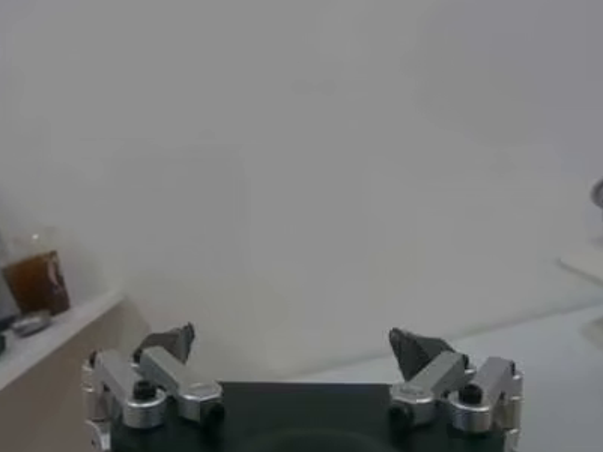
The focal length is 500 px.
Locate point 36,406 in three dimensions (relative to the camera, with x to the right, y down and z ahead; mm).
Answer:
(-459, 312, 831)

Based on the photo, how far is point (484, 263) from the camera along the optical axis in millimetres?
695

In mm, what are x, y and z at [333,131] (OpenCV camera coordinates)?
(42, -130, 684)

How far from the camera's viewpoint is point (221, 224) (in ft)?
2.38

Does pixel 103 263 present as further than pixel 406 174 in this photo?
Yes

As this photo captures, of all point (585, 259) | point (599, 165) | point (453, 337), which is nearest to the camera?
point (585, 259)

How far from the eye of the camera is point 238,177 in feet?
2.33

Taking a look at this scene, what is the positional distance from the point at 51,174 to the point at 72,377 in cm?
34.1

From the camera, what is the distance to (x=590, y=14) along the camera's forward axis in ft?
2.05

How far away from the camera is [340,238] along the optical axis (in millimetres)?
710

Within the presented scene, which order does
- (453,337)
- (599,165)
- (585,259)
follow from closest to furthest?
(585,259) < (599,165) < (453,337)

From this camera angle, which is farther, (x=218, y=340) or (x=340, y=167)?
(x=218, y=340)

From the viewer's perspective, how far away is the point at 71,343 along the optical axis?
0.80m

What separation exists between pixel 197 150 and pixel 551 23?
1.608ft

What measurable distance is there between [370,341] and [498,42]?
1.439ft

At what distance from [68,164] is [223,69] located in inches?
11.09

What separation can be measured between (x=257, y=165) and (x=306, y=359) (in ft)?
0.98

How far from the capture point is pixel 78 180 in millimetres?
741

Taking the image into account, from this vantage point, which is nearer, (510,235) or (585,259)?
(585,259)

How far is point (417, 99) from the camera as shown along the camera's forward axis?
0.67 meters

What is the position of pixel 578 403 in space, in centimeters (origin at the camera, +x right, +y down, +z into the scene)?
(27.6, 17.7, 51.1)

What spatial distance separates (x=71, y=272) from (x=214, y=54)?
0.41m

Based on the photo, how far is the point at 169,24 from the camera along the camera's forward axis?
682 mm
